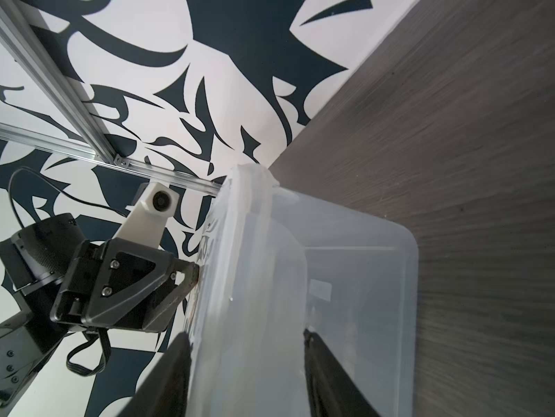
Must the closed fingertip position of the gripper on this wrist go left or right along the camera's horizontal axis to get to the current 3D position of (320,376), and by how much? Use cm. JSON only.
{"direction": "right", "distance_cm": 2.2}

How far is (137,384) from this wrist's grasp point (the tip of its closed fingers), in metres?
0.729

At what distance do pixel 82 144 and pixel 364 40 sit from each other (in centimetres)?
73.3

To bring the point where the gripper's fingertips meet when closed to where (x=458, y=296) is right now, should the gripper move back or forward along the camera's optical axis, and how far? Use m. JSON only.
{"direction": "forward", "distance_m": 0.020}

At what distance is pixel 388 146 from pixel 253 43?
0.212 meters

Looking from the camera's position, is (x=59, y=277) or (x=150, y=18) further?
(x=150, y=18)

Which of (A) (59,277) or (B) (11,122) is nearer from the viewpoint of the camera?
(A) (59,277)

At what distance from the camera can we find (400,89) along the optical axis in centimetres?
18.4

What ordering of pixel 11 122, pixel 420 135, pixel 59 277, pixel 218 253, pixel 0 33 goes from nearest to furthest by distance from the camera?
pixel 218 253 < pixel 420 135 < pixel 59 277 < pixel 0 33 < pixel 11 122

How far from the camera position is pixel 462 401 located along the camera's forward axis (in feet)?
0.341

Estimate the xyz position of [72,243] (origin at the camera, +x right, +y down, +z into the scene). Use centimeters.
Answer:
(-21.5, 3.4, 22.4)

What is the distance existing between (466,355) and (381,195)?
3.77 inches

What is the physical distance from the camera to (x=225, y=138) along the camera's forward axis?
0.494 metres

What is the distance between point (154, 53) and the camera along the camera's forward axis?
1.041 feet

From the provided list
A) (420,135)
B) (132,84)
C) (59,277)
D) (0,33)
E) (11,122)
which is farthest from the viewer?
(11,122)

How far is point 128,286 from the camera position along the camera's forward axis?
0.164 m

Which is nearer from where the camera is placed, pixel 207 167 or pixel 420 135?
pixel 420 135

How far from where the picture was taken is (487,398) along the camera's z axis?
3.84 inches

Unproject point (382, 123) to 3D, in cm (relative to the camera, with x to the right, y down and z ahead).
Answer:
(8.1, -6.2, 19.3)

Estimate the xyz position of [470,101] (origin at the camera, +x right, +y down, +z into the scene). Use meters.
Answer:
(0.099, -0.051, 0.132)

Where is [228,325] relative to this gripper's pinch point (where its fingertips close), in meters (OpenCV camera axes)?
(-0.009, -0.012, -0.012)

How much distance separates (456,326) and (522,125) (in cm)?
8.4

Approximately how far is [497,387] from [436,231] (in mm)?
62

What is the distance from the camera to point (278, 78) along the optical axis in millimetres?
332

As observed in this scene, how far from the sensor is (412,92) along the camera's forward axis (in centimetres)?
17.2

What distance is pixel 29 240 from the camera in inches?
8.00

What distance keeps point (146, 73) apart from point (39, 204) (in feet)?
1.756
